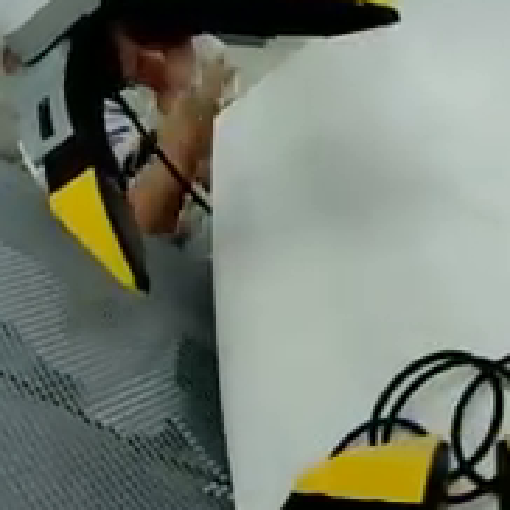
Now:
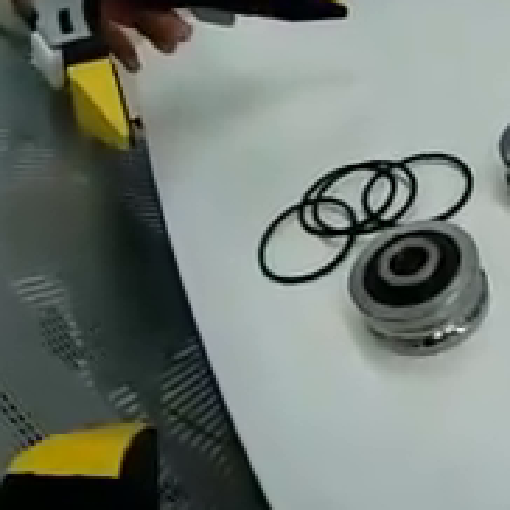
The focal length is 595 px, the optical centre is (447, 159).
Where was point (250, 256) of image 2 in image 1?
hidden
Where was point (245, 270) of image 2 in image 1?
out of view
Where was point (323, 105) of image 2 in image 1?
[407, 225]
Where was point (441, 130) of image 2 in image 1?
out of view
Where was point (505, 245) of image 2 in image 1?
out of view
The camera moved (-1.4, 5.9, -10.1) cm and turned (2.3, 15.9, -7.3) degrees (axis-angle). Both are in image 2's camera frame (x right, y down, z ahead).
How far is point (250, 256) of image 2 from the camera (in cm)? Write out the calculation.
Same point in image 1: hidden, so can't triangulate
Estimated depth: about 23.3 cm
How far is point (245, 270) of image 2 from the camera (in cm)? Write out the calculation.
Same point in image 1: out of view, so can't triangulate
Estimated depth: about 22.7 cm
